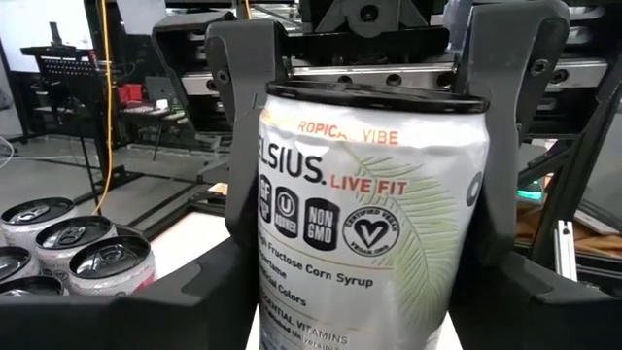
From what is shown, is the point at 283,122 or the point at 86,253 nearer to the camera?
the point at 283,122

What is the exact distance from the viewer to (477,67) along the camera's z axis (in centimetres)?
9.9

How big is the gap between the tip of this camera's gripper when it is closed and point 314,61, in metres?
0.076

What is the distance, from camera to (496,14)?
0.096 meters

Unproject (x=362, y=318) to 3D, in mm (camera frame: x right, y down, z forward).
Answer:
(11, 31, 70)

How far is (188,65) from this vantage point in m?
0.145

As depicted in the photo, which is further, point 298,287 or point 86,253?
point 86,253

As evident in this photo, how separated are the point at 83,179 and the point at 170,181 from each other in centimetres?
73.2

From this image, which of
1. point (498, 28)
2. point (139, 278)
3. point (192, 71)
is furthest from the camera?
point (139, 278)

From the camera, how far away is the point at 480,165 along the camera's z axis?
66mm

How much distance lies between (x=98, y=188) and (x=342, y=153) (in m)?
3.080

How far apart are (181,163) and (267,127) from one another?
3.544 meters

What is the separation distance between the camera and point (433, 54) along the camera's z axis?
129 mm

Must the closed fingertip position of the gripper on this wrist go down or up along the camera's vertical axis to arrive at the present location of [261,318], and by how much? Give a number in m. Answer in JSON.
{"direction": "down", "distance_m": 0.020}

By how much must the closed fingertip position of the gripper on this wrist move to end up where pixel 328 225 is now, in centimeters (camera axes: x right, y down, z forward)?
(-0.7, -0.9, -4.5)

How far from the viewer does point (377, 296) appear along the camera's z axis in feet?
0.224

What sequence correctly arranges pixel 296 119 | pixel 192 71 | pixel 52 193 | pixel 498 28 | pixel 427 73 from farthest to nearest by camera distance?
pixel 52 193
pixel 192 71
pixel 427 73
pixel 498 28
pixel 296 119

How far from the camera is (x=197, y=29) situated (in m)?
0.131

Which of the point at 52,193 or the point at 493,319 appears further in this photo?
the point at 52,193

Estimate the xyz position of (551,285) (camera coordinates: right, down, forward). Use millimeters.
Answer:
(48, 22, 62)

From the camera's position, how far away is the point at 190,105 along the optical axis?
0.151 m

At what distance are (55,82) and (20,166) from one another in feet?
5.250

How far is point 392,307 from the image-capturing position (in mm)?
69

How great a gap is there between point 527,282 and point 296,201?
0.050 metres

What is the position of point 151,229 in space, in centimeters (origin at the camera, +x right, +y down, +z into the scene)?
(-32.0, 10.2, 61.6)

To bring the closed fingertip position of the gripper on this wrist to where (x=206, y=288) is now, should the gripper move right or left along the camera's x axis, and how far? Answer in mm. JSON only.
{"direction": "left", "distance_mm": 31}
